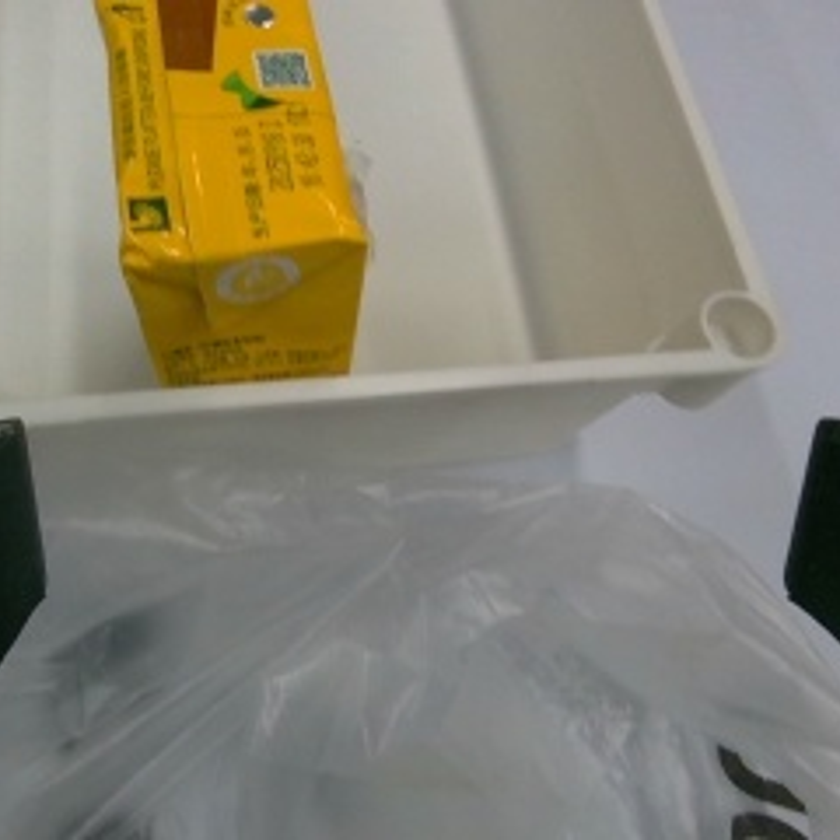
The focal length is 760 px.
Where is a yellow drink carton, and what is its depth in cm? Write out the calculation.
Pixel: (243, 236)
Endpoints: (121, 196), (344, 175)
Span in pixels = sqrt((344 - 121)^2 + (196 - 175)^2) = 224 px
True span ≈ 3.7 cm
Distance from the camera = focal length * true span / span in pixels = 760 * 3.7 / 224 = 12.6 cm
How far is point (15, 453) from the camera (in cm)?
8.4
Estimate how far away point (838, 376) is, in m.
0.257
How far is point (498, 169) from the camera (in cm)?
27.1
